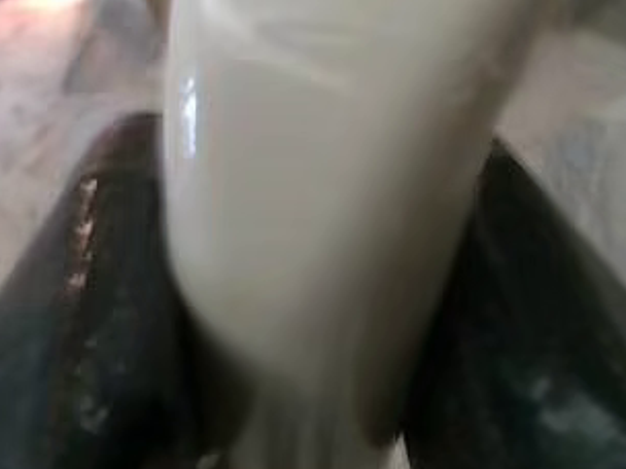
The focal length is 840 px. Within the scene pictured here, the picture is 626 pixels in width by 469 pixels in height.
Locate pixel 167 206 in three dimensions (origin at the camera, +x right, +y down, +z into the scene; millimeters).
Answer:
(-11, -2, 61)

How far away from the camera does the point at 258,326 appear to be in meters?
0.06

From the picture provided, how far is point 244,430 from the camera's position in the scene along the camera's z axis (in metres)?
0.07

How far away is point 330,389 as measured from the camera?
0.07 m

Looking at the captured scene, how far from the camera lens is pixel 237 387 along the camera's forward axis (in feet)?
0.21

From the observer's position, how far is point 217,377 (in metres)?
0.06

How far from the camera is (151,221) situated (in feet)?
0.20

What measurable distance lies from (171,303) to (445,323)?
0.064 feet

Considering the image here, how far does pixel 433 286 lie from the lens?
0.207 feet

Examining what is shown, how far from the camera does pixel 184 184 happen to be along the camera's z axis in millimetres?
59

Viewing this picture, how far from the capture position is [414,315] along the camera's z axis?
64 mm

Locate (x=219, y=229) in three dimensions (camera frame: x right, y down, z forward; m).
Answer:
(-0.007, 0.000, 0.058)

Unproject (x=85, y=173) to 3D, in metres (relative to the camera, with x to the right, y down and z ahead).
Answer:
(-0.018, -0.005, 0.066)
